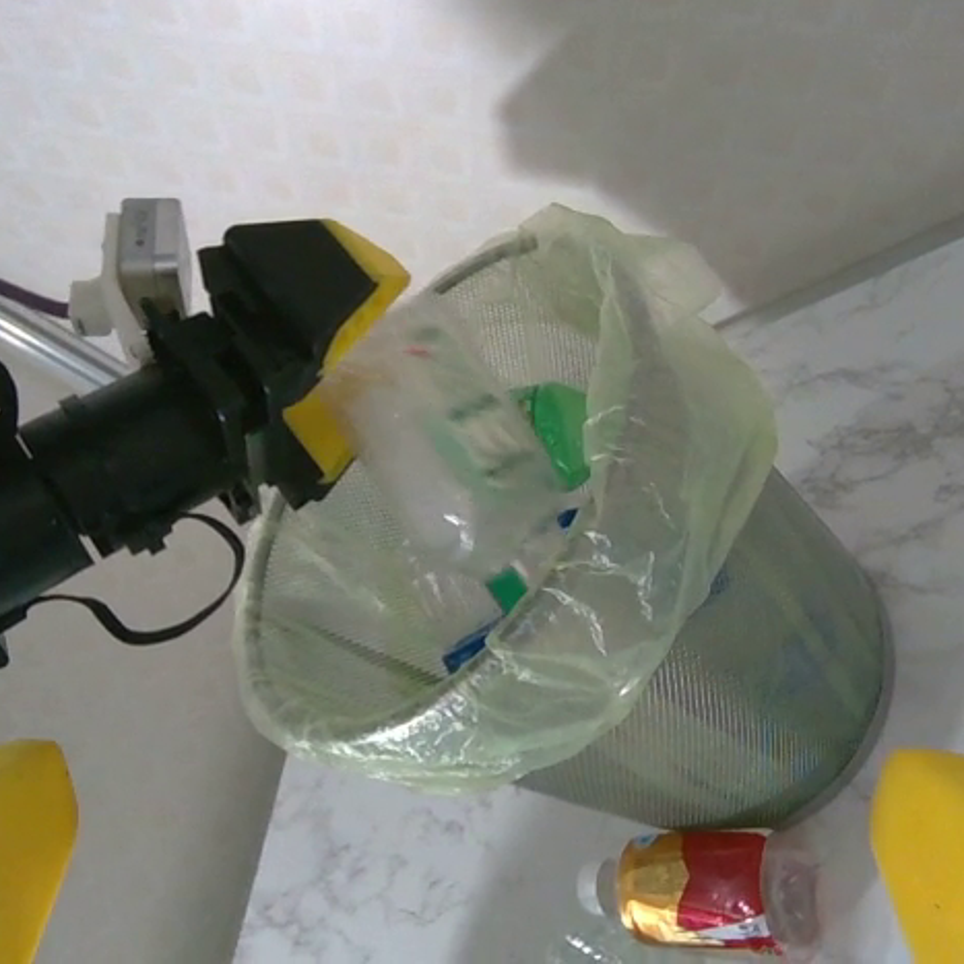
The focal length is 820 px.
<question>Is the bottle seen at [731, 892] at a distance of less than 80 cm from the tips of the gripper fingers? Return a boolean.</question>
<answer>true</answer>
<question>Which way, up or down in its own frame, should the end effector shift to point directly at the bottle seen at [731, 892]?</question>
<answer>down</answer>
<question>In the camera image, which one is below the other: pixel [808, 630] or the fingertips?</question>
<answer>the fingertips</answer>
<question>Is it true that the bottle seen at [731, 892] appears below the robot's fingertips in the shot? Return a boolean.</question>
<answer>true</answer>
